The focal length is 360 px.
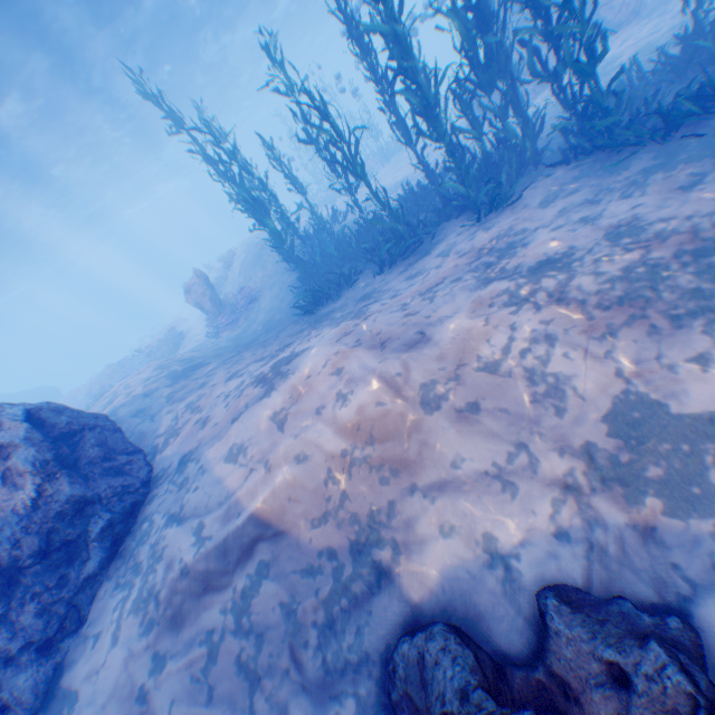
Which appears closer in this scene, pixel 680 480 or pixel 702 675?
pixel 702 675

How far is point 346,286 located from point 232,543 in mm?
7632

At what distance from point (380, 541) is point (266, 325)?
33.7 ft

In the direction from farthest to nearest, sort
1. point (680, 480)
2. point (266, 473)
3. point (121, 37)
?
point (121, 37)
point (266, 473)
point (680, 480)

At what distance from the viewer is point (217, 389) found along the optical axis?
7922mm

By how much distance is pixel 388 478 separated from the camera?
4.14 metres

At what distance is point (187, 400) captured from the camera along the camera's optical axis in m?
8.38

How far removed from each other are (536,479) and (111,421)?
26.8 feet

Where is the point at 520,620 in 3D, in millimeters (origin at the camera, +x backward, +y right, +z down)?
(-3188, 1449, 2346)

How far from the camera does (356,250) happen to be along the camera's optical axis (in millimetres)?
11492

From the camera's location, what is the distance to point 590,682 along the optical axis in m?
2.54

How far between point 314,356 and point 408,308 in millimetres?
1753

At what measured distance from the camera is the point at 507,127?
7.93 metres

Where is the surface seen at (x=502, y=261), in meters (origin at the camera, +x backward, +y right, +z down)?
(-6.14, 2.48, -1.64)

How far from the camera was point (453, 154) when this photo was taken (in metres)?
7.93

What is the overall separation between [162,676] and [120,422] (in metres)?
6.72

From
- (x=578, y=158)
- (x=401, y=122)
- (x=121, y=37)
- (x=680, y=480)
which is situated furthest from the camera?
(x=121, y=37)

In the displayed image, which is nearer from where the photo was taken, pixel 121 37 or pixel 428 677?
pixel 428 677

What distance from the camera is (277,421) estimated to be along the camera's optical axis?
5.21m

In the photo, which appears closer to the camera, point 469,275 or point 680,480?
point 680,480

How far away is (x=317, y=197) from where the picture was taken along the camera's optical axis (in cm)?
3428

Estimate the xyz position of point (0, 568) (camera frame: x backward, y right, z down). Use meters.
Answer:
(-4.87, -4.86, 2.87)

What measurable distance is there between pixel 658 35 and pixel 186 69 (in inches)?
1068
